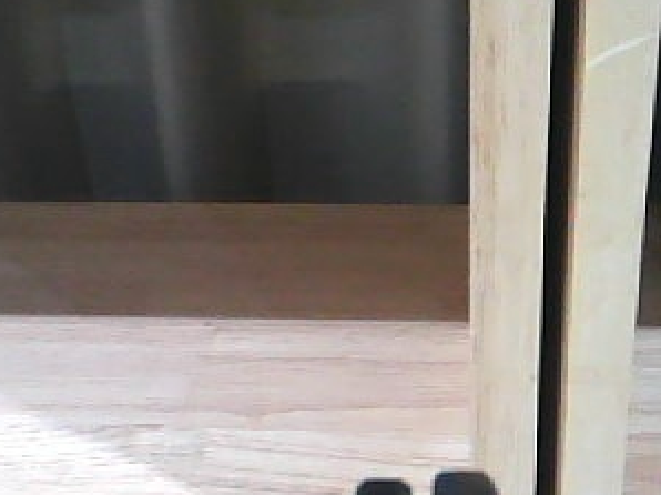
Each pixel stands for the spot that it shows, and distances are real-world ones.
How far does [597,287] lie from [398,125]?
15.96 inches

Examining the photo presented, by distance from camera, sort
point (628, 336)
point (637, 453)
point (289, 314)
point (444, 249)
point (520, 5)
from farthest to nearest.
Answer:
point (444, 249) > point (289, 314) > point (637, 453) > point (628, 336) > point (520, 5)

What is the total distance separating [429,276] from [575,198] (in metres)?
0.255

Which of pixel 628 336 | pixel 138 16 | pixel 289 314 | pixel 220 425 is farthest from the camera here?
pixel 138 16

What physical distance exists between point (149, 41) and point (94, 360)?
0.261m

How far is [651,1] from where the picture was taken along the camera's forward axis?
0.770 feet

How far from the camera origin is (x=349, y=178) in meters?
0.681

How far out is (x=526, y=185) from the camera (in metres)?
0.254

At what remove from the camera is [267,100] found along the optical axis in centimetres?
66.7

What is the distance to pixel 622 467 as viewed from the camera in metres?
0.291

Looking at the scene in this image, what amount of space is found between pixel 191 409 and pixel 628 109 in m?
0.235

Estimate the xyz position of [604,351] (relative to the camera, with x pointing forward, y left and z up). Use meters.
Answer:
(0.275, -0.070, -0.027)

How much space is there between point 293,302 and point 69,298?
0.103 m

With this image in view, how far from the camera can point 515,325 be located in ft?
0.885

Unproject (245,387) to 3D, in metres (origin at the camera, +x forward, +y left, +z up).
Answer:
(0.435, 0.033, -0.055)

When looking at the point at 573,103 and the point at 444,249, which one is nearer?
the point at 573,103

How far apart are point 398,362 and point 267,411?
6.0 centimetres

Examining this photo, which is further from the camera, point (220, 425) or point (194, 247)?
point (194, 247)

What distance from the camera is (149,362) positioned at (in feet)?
1.501

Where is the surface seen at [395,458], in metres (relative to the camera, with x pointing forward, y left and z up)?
(0.388, -0.023, -0.075)

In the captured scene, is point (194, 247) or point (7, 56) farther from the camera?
point (7, 56)

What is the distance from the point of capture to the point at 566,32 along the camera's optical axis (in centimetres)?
25.0

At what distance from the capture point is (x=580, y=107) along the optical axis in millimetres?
248
